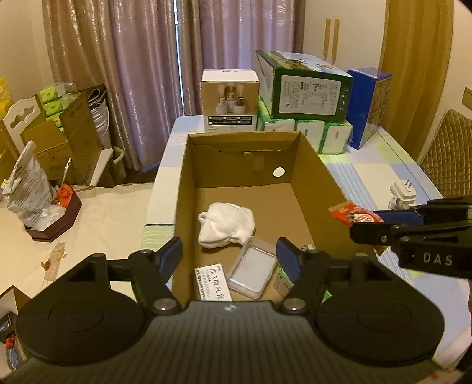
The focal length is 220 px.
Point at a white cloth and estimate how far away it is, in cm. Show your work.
Position in the image: (227, 224)
Endpoints: (200, 225), (255, 225)
Size in pixels = 255 - 200 = 55 px
Physical size ~ 9.3 cm
Depth = focal length * physical size / size in pixels = 220 * 9.3 / 55 = 37.2 cm
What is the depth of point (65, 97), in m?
0.89
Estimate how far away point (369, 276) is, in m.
0.08
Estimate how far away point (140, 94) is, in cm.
138.5
